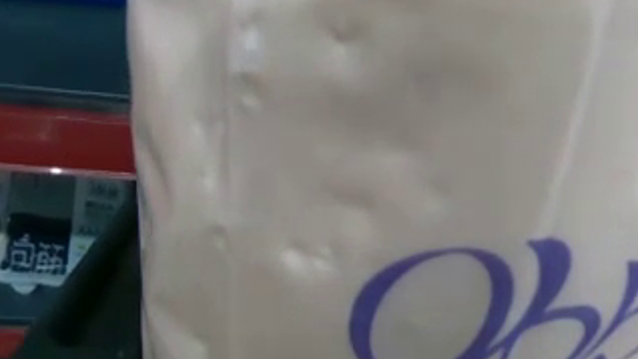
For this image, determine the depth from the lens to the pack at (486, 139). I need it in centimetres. 5.7
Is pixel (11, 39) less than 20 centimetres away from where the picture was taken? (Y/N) N
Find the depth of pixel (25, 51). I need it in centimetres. 35.2
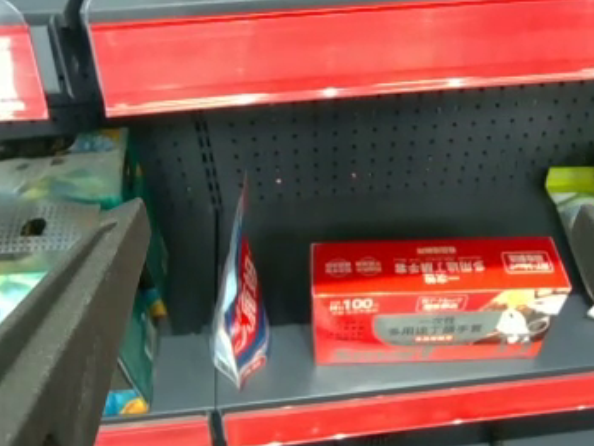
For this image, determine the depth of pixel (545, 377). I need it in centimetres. 56.9
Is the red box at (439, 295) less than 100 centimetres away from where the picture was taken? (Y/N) Y
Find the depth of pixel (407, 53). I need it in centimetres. 25.8
